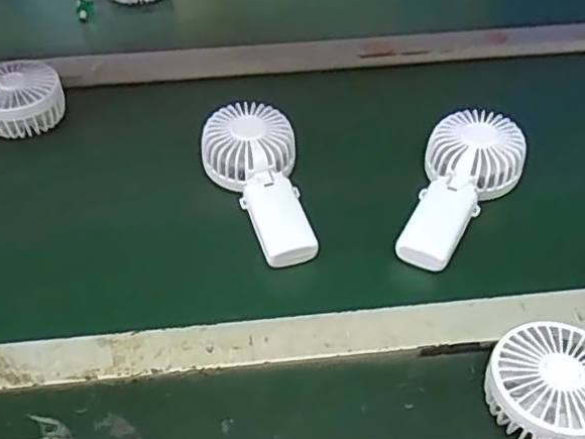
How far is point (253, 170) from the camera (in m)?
0.544
